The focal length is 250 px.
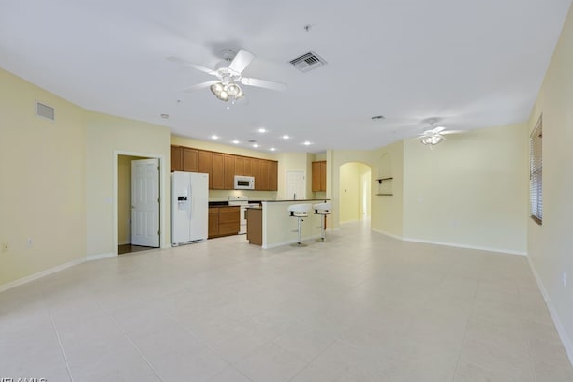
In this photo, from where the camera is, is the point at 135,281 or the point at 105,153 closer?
the point at 135,281

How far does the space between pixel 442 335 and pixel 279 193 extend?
24.0 feet

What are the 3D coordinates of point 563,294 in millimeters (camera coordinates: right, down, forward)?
(2445, 917, 2225)

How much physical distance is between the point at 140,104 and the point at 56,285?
9.75 ft

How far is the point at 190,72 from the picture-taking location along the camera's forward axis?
122 inches

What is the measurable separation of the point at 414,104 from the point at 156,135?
16.9ft

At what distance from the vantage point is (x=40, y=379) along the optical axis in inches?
63.2

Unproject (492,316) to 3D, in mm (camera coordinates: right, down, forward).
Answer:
(2077, 1276, 2527)

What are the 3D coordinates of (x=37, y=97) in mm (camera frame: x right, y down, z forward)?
(-3606, -1349, 3529)

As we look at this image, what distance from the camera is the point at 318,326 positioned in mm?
2296

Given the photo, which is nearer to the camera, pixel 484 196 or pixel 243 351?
pixel 243 351

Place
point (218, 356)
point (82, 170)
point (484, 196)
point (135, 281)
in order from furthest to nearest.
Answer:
point (484, 196) > point (82, 170) > point (135, 281) > point (218, 356)

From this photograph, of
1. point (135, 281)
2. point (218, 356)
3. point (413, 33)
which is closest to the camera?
point (218, 356)

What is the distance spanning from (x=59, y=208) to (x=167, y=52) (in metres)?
3.20

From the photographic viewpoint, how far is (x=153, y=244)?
5606mm

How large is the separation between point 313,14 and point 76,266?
5.12 meters

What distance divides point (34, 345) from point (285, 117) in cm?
449

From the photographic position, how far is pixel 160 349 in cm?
192

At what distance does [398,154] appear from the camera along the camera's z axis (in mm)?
6974

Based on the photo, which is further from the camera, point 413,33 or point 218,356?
point 413,33

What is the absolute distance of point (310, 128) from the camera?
5763 millimetres

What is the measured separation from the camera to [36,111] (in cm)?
350

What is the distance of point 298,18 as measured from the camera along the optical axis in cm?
211
